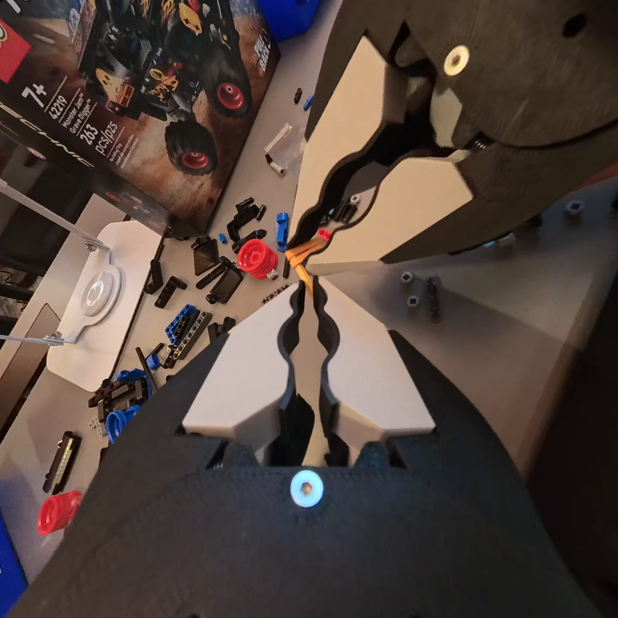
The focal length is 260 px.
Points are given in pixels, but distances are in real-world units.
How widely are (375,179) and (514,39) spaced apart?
86 mm

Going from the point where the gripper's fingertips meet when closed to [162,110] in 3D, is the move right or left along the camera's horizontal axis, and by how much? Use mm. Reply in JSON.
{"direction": "left", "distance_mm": 128}

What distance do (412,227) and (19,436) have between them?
53.1 cm

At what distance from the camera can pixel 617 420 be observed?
10.7cm

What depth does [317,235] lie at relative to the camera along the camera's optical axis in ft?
0.74

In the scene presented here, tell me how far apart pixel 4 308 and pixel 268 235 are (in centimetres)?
331.8

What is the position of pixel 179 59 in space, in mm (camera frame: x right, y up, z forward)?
(-115, 221, 230)

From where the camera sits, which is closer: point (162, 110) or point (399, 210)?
point (399, 210)

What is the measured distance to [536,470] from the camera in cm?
12.0

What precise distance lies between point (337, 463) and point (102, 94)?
0.31 metres

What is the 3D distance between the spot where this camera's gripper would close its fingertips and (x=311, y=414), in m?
0.10

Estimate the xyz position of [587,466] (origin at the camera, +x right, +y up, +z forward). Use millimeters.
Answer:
(115, -65, 107)

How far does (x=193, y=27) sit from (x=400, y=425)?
35.4 centimetres

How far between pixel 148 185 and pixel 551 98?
26.9 centimetres

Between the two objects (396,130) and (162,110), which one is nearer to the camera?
(396,130)

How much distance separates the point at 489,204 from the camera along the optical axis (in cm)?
7.8

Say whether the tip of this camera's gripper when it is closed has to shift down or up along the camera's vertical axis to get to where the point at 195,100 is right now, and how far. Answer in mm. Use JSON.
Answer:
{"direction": "up", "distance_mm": 185}

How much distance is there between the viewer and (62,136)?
18.2 centimetres

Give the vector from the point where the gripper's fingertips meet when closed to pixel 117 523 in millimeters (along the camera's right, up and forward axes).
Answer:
(-36, -55, -104)

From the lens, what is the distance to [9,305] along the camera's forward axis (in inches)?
89.01

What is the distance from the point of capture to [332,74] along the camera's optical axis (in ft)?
0.32

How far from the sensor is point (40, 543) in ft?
0.88

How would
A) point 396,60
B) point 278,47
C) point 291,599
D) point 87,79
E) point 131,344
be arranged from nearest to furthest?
point 291,599, point 396,60, point 87,79, point 131,344, point 278,47

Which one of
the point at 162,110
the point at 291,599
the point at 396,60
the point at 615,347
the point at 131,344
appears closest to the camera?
the point at 291,599

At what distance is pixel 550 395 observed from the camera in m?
0.13

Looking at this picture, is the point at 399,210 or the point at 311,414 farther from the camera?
the point at 311,414

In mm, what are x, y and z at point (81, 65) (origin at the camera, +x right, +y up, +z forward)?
(-158, 169, 180)
